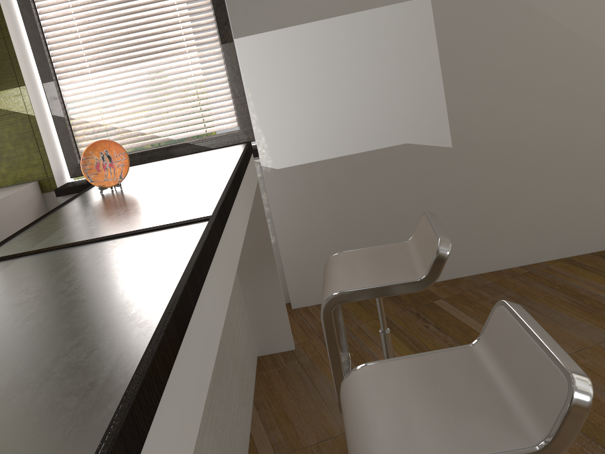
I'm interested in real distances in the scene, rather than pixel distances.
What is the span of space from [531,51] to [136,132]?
2.37 meters

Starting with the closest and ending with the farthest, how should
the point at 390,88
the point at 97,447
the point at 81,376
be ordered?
the point at 97,447 → the point at 81,376 → the point at 390,88

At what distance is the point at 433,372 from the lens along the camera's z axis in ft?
4.33

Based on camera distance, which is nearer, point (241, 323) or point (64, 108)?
point (241, 323)

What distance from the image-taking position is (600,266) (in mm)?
3414

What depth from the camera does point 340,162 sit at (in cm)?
343

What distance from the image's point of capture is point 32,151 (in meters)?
3.47

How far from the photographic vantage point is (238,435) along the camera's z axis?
2246mm

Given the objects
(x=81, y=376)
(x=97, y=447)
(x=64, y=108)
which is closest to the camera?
(x=97, y=447)

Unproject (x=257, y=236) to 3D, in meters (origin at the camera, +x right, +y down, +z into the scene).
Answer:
(-0.23, 0.05, 2.98)

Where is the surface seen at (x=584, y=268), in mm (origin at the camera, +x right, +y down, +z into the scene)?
(1629, 237, 3437)

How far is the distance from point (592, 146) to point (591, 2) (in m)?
0.79

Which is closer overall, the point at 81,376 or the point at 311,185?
the point at 81,376

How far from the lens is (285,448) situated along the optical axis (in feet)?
7.74

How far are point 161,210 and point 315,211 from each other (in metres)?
1.89

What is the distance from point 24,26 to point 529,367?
11.2 ft

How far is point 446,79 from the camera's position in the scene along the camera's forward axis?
332cm

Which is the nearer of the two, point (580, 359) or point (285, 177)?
point (580, 359)

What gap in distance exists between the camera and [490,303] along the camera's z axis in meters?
3.23

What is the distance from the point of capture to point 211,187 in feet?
6.16

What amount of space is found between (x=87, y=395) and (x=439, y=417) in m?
0.72

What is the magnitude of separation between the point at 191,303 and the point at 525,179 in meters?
2.93

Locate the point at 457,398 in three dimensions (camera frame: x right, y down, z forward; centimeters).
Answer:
(32, 35, 121)
